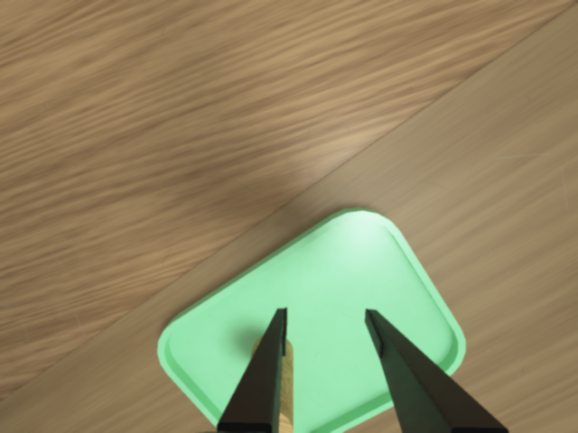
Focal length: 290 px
[request] Could you estimate how much farther the point at column 321, row 383 is from the camera than the point at column 300, row 38? Answer in a sentence.
[reply] The front-to-back separation from the point at column 300, row 38 back to the point at column 321, row 383 is 55 mm.
[request] For this image, determine the depth of the tray at column 316, row 322. Answer in a sentence.
[reply] The tray at column 316, row 322 sits 227 mm from the camera.
[request] Could you tell me how far apart the point at column 172, row 178 and the tray at column 316, row 322 really are? Answer in a sentence.
[reply] The estimated distance from the tray at column 316, row 322 to the point at column 172, row 178 is 153 mm.
